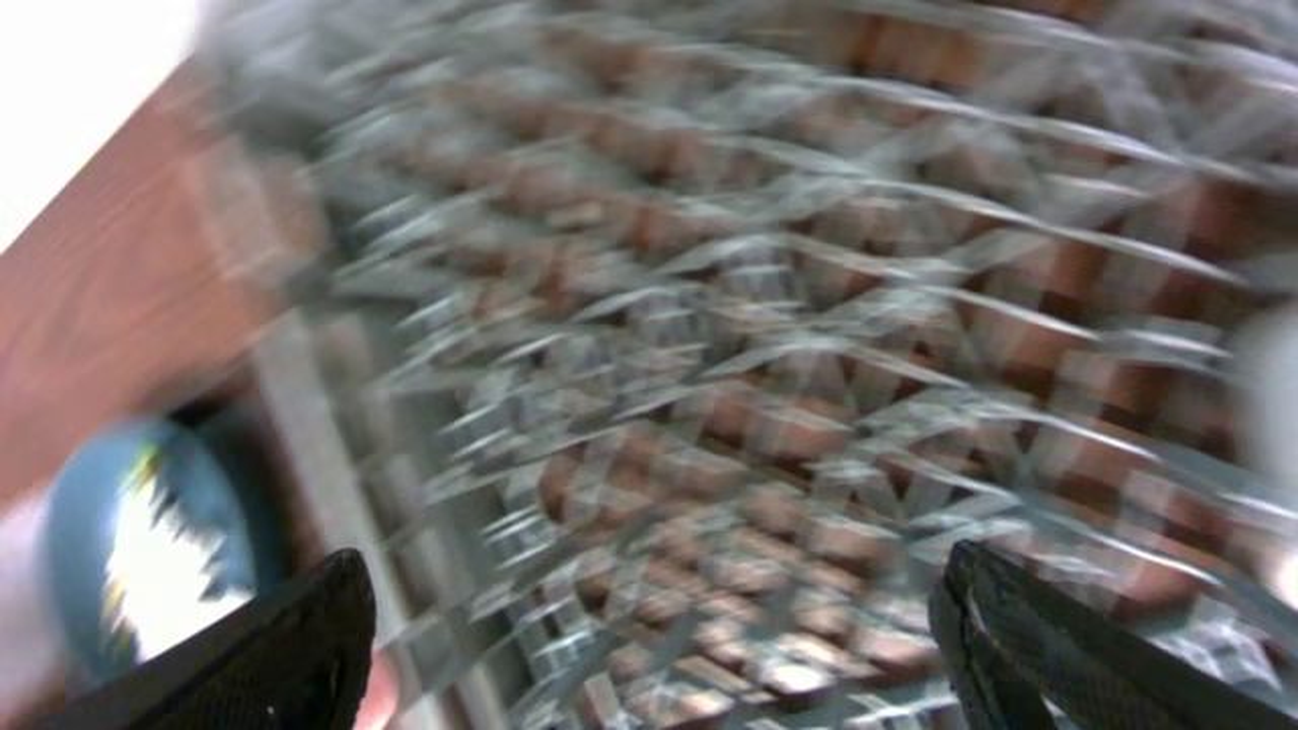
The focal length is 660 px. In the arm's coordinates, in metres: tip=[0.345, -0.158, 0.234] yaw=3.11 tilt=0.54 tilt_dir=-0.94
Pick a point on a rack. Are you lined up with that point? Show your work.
Rack: at (771, 408)
Going straight down, the gripper lands at: (813, 432)
Gap right in the picture: about -0.019 m
Gap up in the picture: about 0.010 m
Picture right, in the arm's axes = (cos(yaw), sin(yaw)) = (cos(3.11), sin(3.11)) = (-1.000, 0.032)
Picture up, in the arm's axes = (-sin(yaw), cos(yaw)) = (-0.032, -1.000)
Move = gap right * picture right + gap up * picture up = -0.019 * (-1.000, 0.032) + 0.010 * (-0.032, -1.000) = (0.019, -0.011) m
New position = tip + move = (0.345, -0.158) + (0.019, -0.011) = (0.364, -0.169) m
Distance to move = sqrt(0.019^2 + (-0.011)^2) = 0.022 m
Lined up (within 0.02 m)? 0.022 >= 0.02, so no
